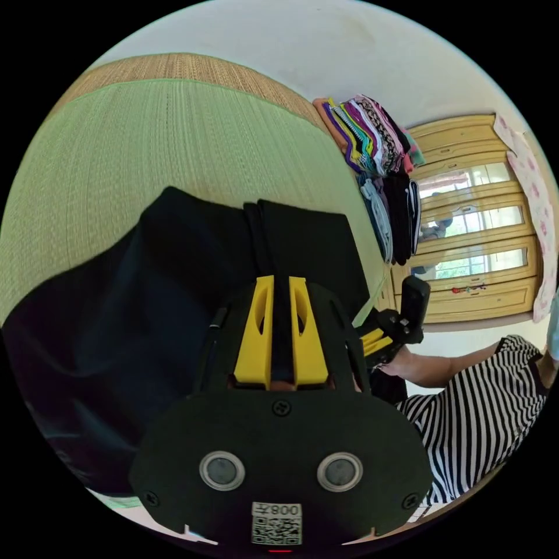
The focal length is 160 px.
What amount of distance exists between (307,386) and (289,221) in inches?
11.64

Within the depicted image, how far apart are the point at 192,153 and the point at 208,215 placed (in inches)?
4.85

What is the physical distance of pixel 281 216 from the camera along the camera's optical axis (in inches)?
11.53

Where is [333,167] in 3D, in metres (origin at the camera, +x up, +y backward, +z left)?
(0.457, -0.526, -0.198)

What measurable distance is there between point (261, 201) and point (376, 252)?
2.176ft

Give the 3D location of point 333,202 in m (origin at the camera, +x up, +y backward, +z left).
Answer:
(0.259, -0.464, -0.159)

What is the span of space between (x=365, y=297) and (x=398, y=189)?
0.57m

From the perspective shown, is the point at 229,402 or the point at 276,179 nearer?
the point at 229,402

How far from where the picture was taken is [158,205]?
15.5 cm

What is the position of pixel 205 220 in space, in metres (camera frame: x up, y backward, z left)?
(0.086, -0.193, 0.103)

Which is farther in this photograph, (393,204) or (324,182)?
(393,204)

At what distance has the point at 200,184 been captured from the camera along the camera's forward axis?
7.78 inches

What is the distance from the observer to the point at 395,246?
73.0 centimetres

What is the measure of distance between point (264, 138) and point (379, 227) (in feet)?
2.28

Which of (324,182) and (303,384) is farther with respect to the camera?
(324,182)

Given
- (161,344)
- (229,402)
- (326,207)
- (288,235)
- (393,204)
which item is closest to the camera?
(229,402)

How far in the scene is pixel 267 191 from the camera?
0.937ft

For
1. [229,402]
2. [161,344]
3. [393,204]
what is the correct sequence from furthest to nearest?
[393,204] > [161,344] > [229,402]

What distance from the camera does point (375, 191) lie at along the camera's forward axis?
64.8 cm

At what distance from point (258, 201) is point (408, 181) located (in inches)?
29.74

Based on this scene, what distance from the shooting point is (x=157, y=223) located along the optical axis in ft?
0.50

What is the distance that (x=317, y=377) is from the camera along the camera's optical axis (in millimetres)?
62

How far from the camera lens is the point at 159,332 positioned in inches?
5.67
